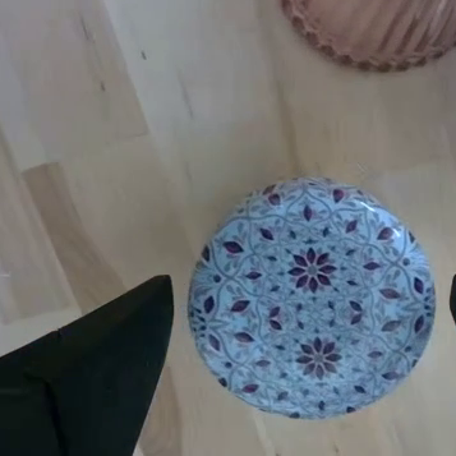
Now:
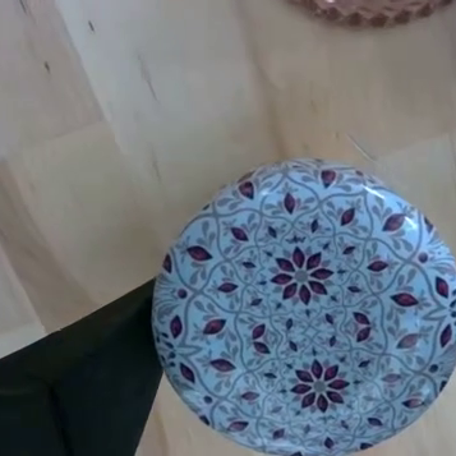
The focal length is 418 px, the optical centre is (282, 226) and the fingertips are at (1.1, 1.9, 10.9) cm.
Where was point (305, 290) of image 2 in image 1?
[313, 281]
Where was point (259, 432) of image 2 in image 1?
[267, 394]
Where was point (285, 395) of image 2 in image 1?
[291, 364]
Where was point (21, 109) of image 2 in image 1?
[76, 120]
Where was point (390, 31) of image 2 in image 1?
[392, 76]
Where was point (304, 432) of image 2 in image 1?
[303, 395]
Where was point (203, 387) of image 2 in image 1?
[226, 354]
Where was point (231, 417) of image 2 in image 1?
[246, 380]
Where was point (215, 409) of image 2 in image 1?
[233, 373]
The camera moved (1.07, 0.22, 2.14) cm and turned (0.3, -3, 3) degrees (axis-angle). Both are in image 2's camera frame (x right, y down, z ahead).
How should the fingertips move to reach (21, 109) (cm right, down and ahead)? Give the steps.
Match in image 1: (76, 120)
Lens distortion: small
Without the rotation = (76, 120) rotated by (-0.3, 3, -3) degrees = (98, 135)
Disparity in x = 98 - 21 = 77 px
Pixels from centre = 98 - 282 = -184 px
Depth = (focal length * move right - pixels from centre * move ahead) / disparity = (418 * 1.07 - (-184) * 2.14) / 77 = (447.26 - (-393.76)) / 77 = 841.02 / 77 = 10.9 cm
Right of the camera = (x - centre x) * depth / focal length = (21 - 282) * 10.9 / 418 = -6.8 cm
Down from the camera = (y - centre y) * depth / focal length = (109 - 226) * 10.9 / 418 = -3.1 cm
From the fingertips = (right, down, depth) - fingertips = (-6.8, -3.1, 10.9) - (1.1, 1.9, 10.9) = (-7.9, -5.0, 0.0) cm
Between the fingers? no
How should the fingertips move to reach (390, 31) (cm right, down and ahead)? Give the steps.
Match in image 1: (392, 76)
Lens distortion: small
Without the rotation = (392, 76) rotated by (-0.3, 3, -3) degrees = (407, 70)
Disparity in y = 70 - 31 = 39 px
Pixels from centre = 70 - 226 = -156 px
Depth = (focal length * move down - pixels from centre * move ahead) / disparity = (418 * 0.22 - (-156) * 2.14) / 39 = (91.96 - (-333.84)) / 39 = 425.8 / 39 = 10.9 cm
Right of the camera = (x - centre x) * depth / focal length = (390 - 282) * 10.9 / 418 = 2.8 cm
Down from the camera = (y - centre y) * depth / focal length = (31 - 226) * 10.9 / 418 = -5.1 cm
From the fingertips = (right, down, depth) - fingertips = (2.8, -5.1, 10.9) - (1.1, 1.9, 10.9) = (1.7, -7.0, 0.0) cm
Between the fingers? no
